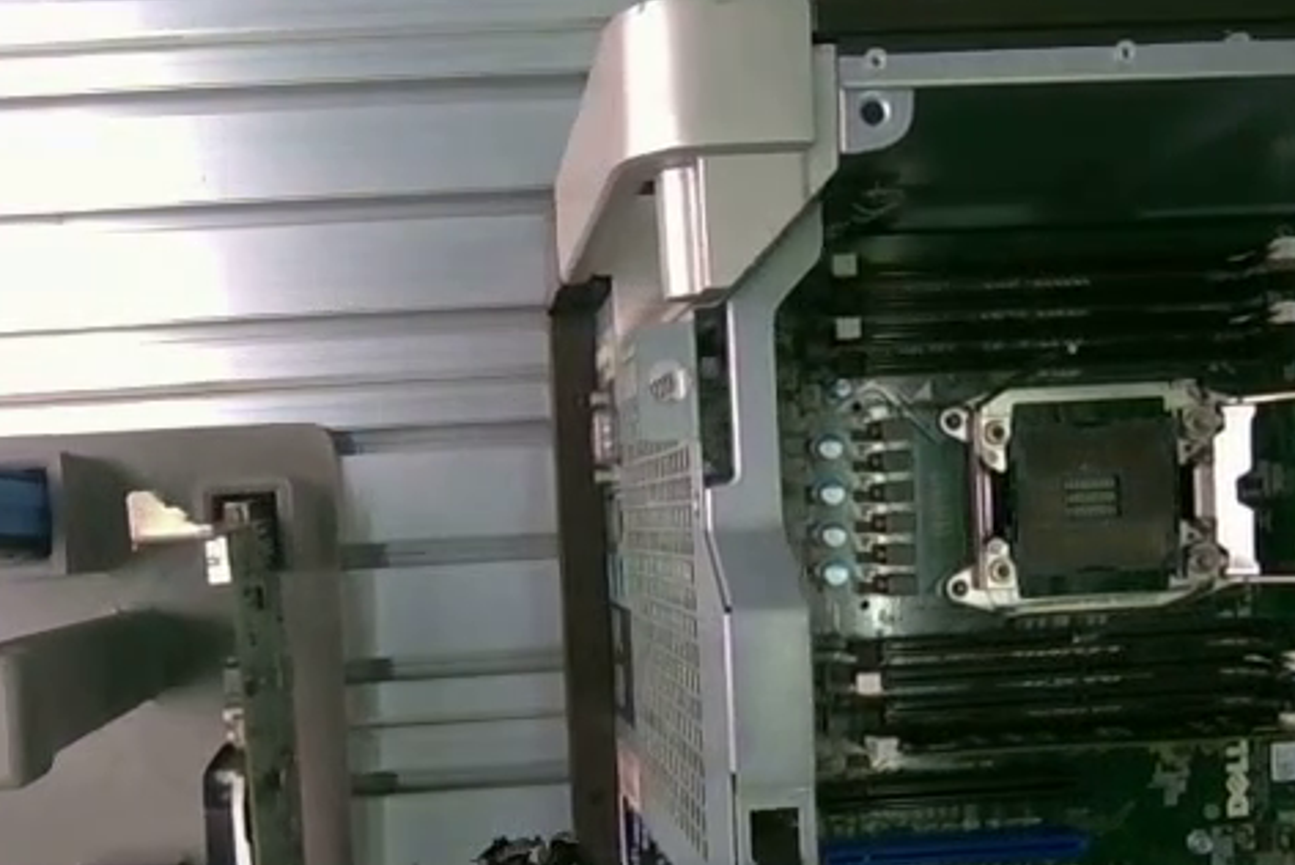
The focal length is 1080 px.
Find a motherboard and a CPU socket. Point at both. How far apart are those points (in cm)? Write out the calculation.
Motherboard: pixel (1079, 446), depth ≈ 36.1 cm
CPU socket: pixel (1104, 506), depth ≈ 36.1 cm
Gap across the image ≈ 2.2 cm
Depth gap = 36.1 − 36.1 = 0.0 cm
Straight-line distance = √(gap across the image² + depth gap²) = √(2.2² + 0.0²) = 2.2 cm
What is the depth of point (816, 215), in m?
0.22
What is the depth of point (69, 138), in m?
0.37
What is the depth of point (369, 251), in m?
0.37
